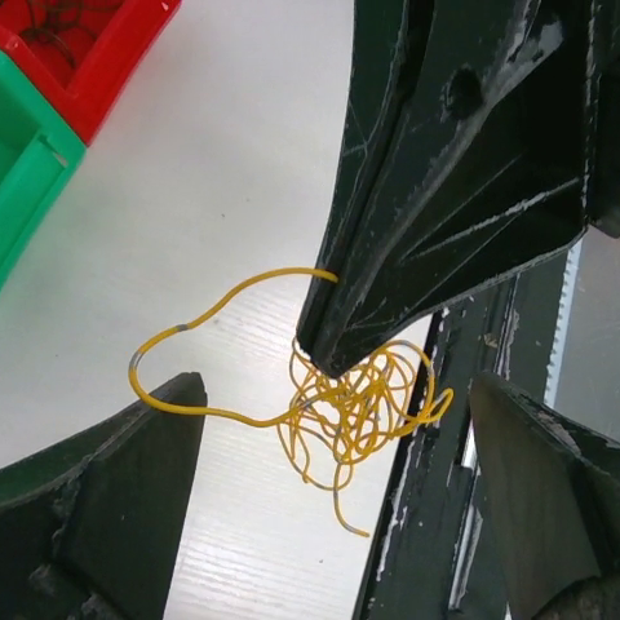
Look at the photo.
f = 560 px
What is the remaining forward travel for the fingers to reach the red plastic bin at (82,67)?
=> 205 millimeters
Gripper needs to go left or right to reach the red plastic bin at (82,67)?
=> left
